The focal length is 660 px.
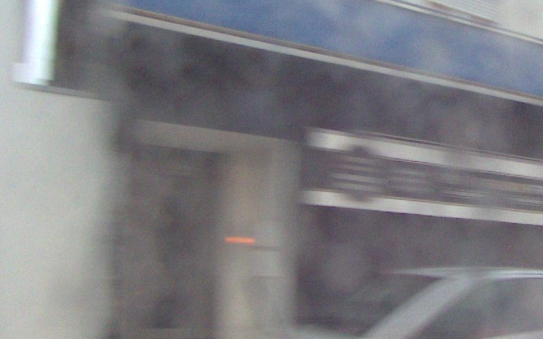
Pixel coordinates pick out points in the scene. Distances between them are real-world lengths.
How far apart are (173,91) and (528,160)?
17.1ft

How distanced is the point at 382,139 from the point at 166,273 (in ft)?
10.9

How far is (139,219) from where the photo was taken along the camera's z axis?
28.8 ft

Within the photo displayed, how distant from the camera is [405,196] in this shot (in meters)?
8.81

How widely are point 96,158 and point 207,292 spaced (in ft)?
7.15

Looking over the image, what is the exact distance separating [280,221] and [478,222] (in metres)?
3.00

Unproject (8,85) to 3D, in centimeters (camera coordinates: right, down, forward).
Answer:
(-295, -88, 845)

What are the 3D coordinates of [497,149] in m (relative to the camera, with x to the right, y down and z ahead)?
(3.33, -0.32, 9.55)

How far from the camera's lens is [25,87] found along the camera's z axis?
8.47 meters

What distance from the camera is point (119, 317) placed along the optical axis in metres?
7.51

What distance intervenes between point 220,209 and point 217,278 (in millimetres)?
910

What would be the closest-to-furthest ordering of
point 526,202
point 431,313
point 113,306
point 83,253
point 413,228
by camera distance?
point 431,313 → point 113,306 → point 83,253 → point 413,228 → point 526,202

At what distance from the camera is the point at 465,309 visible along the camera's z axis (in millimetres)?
6743

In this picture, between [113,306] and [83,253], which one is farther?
[83,253]

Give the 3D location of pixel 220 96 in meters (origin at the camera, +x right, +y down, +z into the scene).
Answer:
(-0.57, -0.81, 8.22)

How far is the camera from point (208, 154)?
945cm

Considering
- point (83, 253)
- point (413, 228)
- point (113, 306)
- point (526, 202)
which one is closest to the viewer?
point (113, 306)

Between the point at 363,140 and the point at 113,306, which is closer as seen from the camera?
the point at 113,306

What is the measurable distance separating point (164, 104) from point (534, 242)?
226 inches

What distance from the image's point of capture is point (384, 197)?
28.5 ft

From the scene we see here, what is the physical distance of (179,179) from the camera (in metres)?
9.24

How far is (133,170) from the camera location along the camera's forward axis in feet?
25.5

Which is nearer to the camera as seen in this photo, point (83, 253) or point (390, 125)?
point (83, 253)
